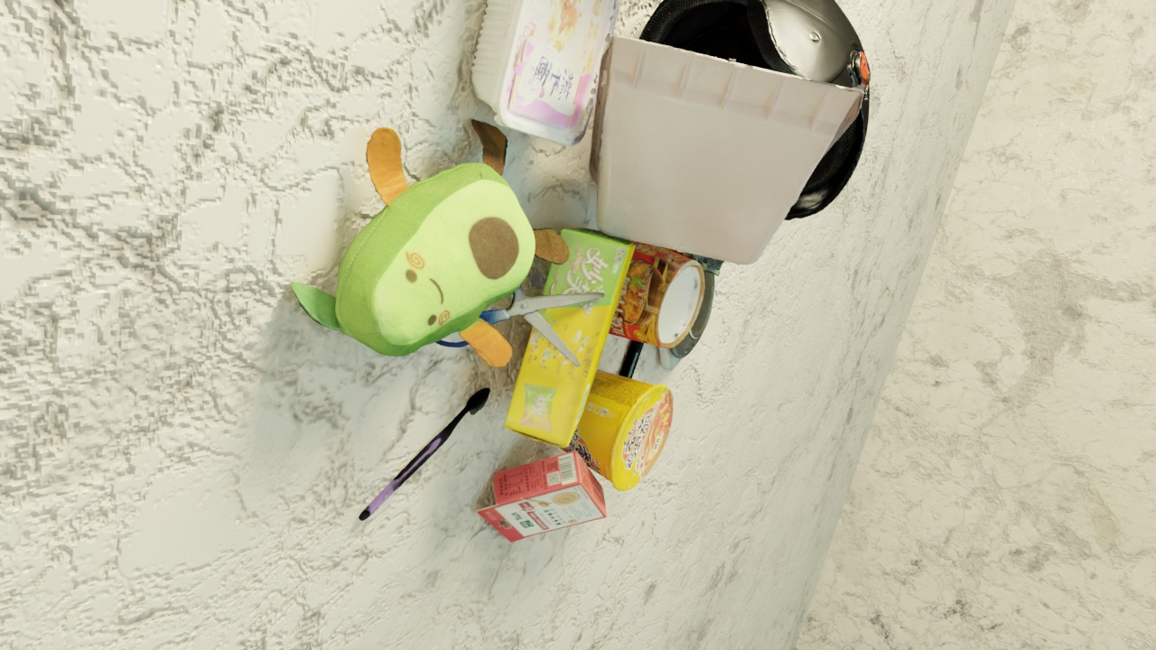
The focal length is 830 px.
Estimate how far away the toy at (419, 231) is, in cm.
68.1
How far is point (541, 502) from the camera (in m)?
0.953
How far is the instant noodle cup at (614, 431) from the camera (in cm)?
102.1
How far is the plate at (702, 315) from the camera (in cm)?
117.7
